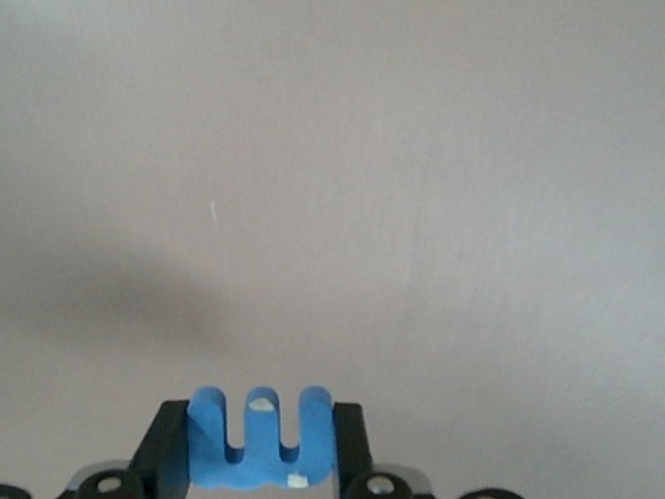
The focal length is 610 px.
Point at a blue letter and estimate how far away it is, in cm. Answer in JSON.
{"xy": [259, 439], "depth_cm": 14.7}
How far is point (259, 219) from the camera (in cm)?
22.6
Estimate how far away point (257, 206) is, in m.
0.225
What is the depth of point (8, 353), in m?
0.224
